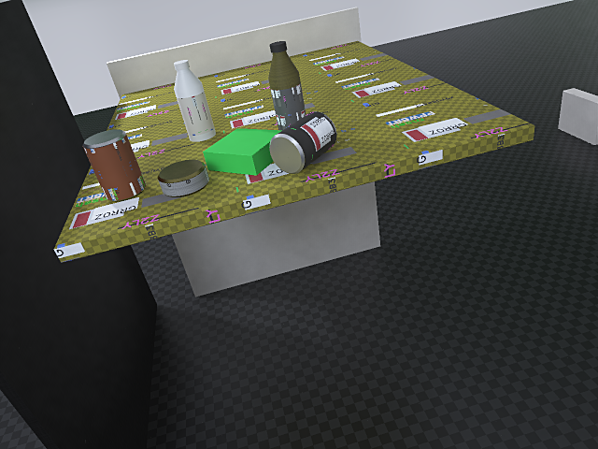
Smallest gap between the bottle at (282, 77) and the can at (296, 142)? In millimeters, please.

22

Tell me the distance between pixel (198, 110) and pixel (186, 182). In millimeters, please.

267

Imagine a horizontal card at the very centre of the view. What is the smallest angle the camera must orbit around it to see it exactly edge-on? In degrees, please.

32

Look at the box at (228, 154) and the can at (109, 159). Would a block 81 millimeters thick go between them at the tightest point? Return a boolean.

true

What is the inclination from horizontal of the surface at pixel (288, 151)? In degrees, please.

90

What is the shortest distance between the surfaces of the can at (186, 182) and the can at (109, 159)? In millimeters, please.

39

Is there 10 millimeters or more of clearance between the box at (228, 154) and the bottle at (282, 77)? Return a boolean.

true

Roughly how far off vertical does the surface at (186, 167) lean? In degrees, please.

90

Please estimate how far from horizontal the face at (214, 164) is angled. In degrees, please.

90

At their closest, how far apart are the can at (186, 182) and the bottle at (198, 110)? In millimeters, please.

178

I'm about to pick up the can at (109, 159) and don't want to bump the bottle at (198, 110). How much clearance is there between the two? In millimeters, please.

190

